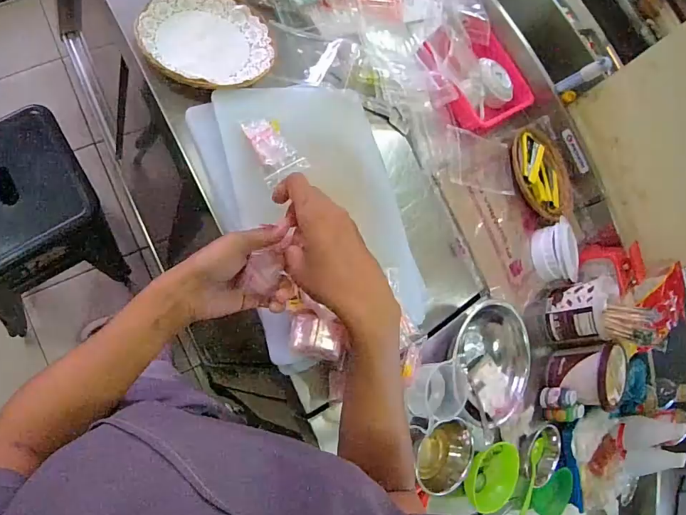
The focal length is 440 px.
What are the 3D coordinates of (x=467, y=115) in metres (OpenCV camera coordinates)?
(0.239, -0.245, 0.749)

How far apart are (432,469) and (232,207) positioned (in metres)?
0.466

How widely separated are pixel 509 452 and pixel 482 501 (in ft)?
0.293

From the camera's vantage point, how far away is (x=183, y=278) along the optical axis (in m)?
0.337

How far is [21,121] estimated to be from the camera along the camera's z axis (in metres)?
0.666

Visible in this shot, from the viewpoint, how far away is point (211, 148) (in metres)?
0.509

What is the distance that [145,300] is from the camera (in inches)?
12.88

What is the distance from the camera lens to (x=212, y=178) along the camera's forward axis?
508 millimetres

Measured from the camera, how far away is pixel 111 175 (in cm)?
120.1

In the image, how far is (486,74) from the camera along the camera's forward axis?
795mm

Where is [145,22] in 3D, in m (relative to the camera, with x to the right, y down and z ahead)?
(-0.252, -0.331, 0.502)

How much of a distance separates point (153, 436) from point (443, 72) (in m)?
0.714

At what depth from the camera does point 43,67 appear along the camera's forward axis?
1.292m

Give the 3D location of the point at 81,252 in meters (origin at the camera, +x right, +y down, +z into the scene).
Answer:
(-0.499, -0.008, 0.738)

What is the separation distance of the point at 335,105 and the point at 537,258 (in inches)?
18.63

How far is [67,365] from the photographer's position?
0.284m

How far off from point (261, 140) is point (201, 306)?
0.250 m

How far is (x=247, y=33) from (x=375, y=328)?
48.9 cm
